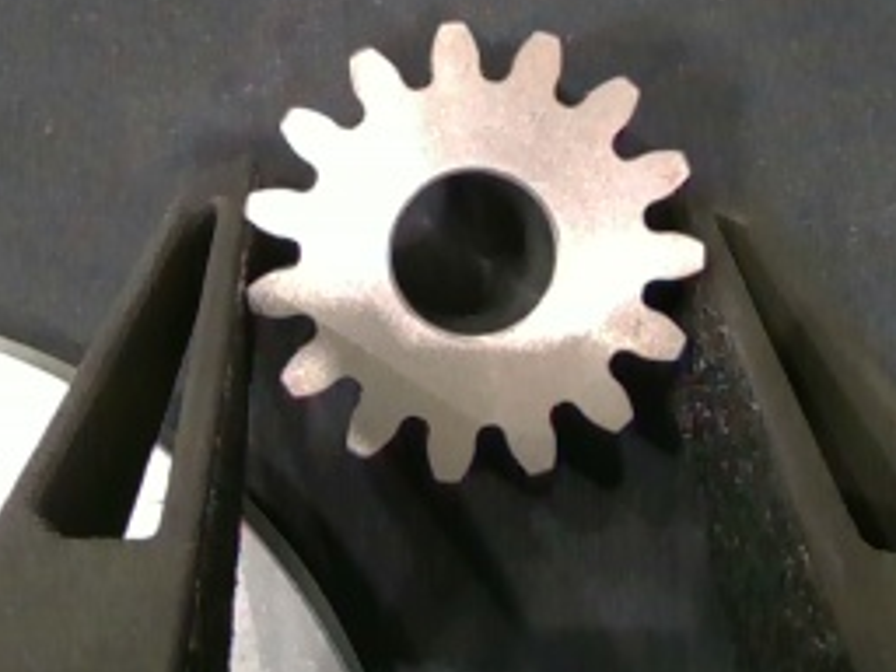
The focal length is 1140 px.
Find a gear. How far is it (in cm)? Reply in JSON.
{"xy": [481, 250], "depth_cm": 12.7}
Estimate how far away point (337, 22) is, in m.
0.13
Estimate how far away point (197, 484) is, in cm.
8.2
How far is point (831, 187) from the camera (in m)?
0.13
